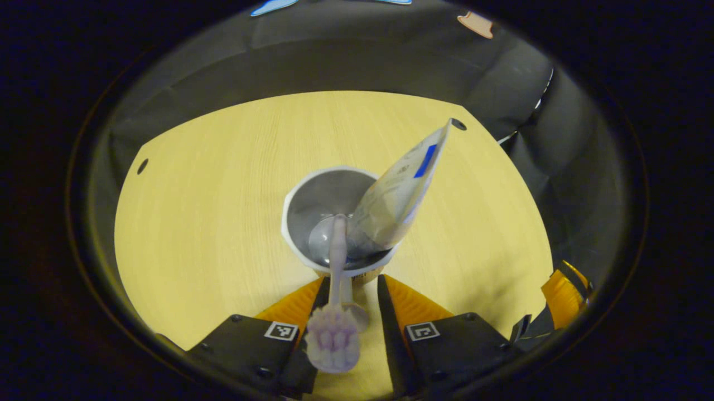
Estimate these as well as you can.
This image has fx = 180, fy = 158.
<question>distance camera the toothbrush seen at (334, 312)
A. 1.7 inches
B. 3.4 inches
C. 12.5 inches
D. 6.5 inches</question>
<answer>B</answer>
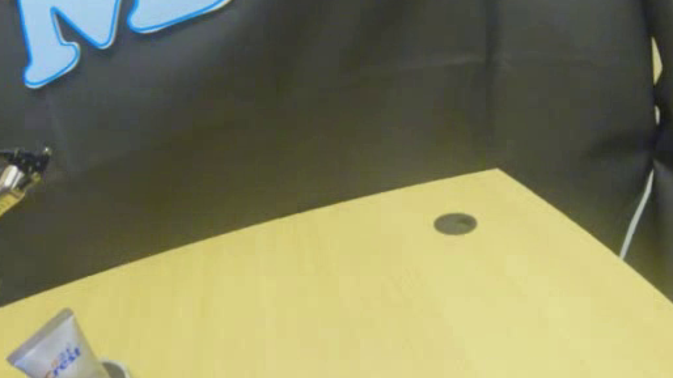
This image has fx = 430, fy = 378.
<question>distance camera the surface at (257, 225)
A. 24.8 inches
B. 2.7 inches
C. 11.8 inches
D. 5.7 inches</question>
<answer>A</answer>
